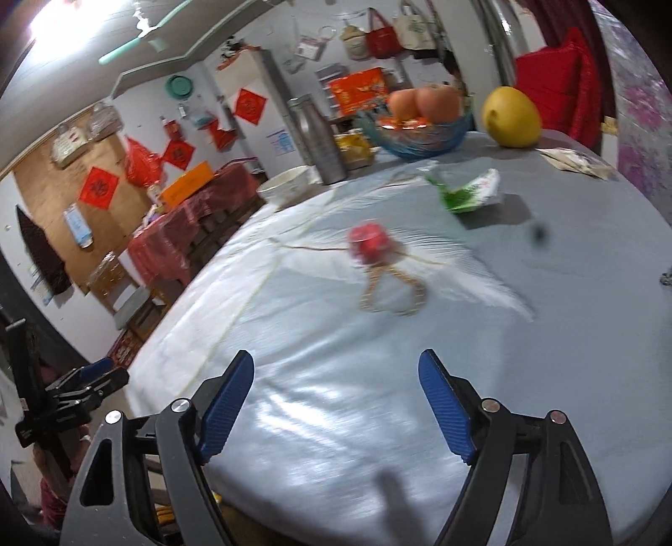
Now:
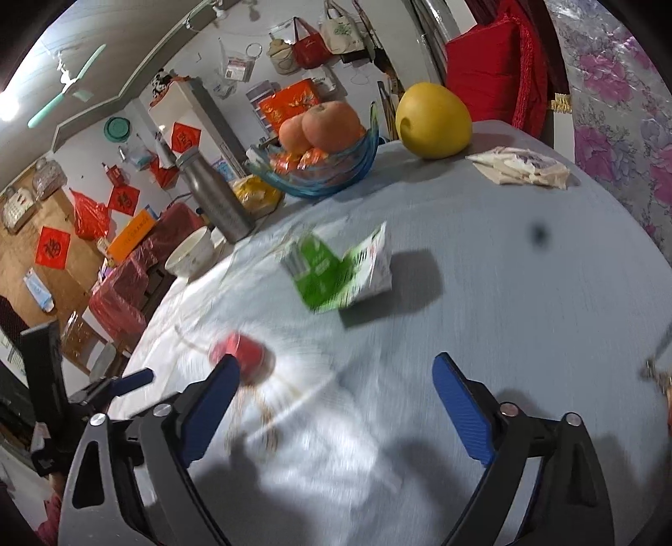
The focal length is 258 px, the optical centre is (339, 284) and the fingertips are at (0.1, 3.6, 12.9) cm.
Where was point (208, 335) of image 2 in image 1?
[319, 239]
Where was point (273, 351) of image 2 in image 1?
[403, 243]
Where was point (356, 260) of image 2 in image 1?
[469, 190]
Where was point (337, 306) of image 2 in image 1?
[470, 205]
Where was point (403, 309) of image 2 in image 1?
[507, 222]
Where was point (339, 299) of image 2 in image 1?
[470, 203]
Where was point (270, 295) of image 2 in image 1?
[390, 211]
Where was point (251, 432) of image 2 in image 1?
[391, 293]
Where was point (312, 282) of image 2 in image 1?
[446, 195]
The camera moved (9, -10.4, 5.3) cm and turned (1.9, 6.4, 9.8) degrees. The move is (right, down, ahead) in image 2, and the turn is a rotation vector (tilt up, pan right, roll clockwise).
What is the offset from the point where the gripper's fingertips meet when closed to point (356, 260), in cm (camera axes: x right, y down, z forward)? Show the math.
Match in image 1: (469, 190)
Lens distortion: too large to triangulate
Estimated depth: about 22.2 cm
Right of the camera = (x - centre x) * depth / focal length = (356 - 339) * 22.2 / 258 = 1.5 cm
Down from the camera = (y - centre y) * depth / focal length = (260 - 284) * 22.2 / 258 = -2.1 cm
Offset = (right, down, depth) - fingertips = (1.5, -2.1, 22.2) - (0.1, 3.6, 12.9) = (1.4, -5.7, 9.3) cm
Between the fingers? no
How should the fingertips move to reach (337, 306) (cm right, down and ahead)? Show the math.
Match in image 1: (470, 205)
Lens distortion: too large to triangulate
Estimated depth: about 18.5 cm
Right of the camera = (x - centre x) * depth / focal length = (337 - 339) * 18.5 / 258 = -0.1 cm
Down from the camera = (y - centre y) * depth / focal length = (306 - 284) * 18.5 / 258 = 1.6 cm
Offset = (right, down, depth) - fingertips = (-0.1, 1.6, 18.5) - (0.1, 3.6, 12.9) = (-0.2, -2.0, 5.6) cm
Between the fingers? no
